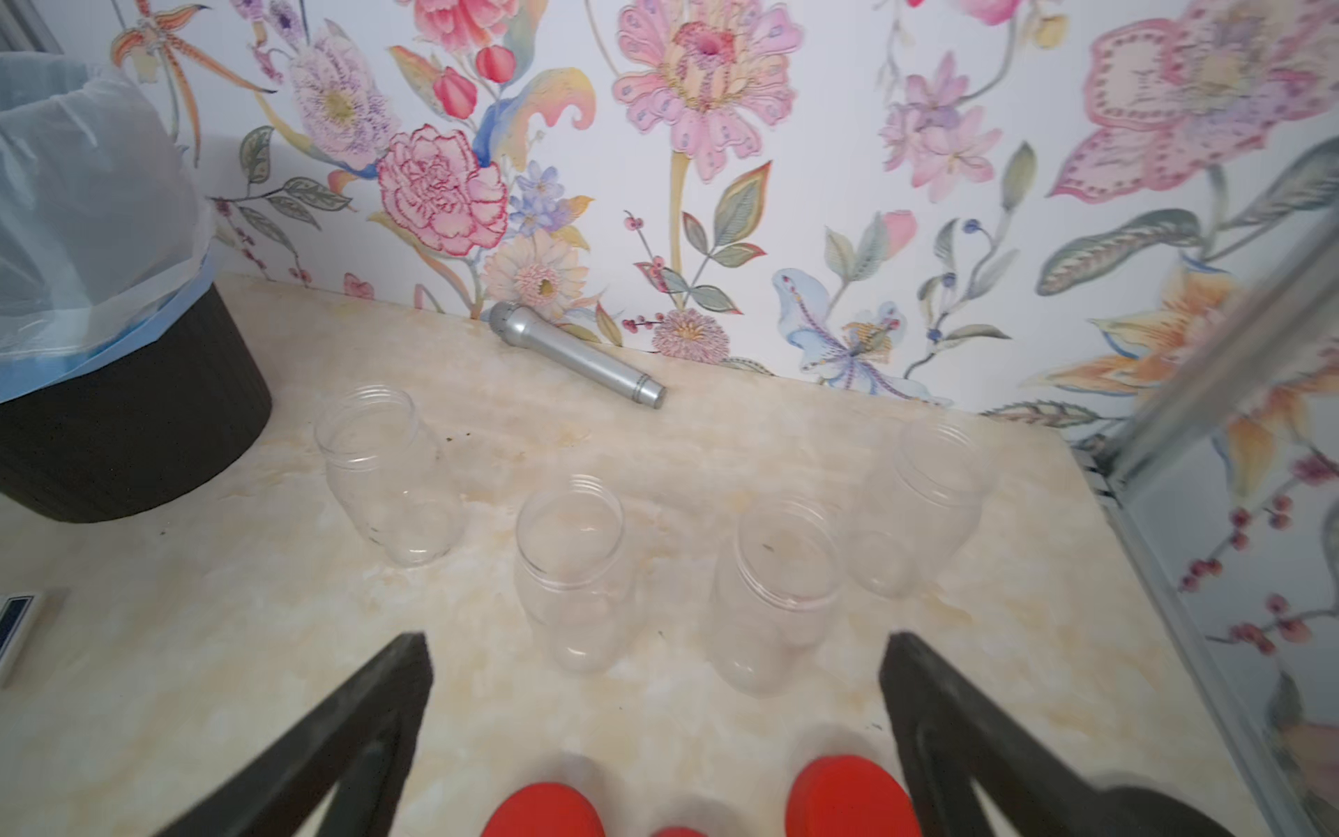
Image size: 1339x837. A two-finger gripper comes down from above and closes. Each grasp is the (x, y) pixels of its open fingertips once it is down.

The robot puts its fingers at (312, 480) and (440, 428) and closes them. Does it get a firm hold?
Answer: Yes

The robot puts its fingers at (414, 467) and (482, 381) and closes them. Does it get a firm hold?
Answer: No

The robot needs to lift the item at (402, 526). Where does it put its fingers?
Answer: [[310, 490], [441, 428]]

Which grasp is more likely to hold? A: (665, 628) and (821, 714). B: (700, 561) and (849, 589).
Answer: B

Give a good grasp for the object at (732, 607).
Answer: [[710, 541], [847, 616]]

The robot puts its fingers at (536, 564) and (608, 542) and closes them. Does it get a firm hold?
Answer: No

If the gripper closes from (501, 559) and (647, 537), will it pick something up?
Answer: Yes

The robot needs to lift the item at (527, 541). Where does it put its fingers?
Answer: [[499, 575], [642, 540]]

